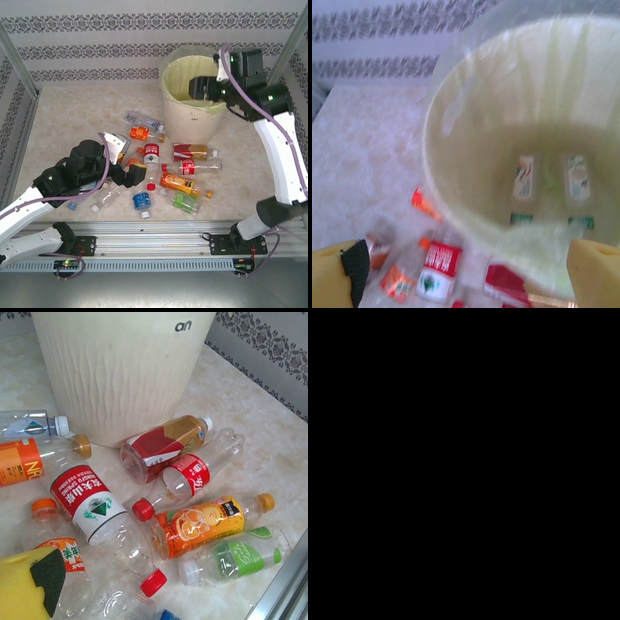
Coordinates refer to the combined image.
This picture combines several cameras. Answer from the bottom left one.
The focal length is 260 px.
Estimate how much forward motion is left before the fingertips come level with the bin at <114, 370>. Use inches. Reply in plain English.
Approx. 10.2 in.

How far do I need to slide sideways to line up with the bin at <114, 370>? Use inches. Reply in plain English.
Roughly 3.6 in left for the bin at <114, 370>.

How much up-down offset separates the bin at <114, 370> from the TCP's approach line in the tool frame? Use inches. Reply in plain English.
Just 1.8 in up.

